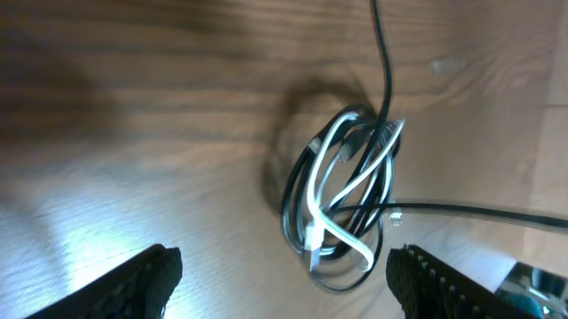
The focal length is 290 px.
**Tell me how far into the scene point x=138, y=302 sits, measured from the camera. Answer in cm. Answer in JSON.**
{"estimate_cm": 8.1}

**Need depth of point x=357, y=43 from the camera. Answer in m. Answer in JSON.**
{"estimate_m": 0.223}

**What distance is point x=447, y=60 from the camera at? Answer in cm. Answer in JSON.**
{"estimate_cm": 32.0}

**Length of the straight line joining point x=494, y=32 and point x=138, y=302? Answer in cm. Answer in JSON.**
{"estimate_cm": 49.7}

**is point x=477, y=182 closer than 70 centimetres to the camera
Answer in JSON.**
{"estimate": true}

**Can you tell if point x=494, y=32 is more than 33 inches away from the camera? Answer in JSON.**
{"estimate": false}

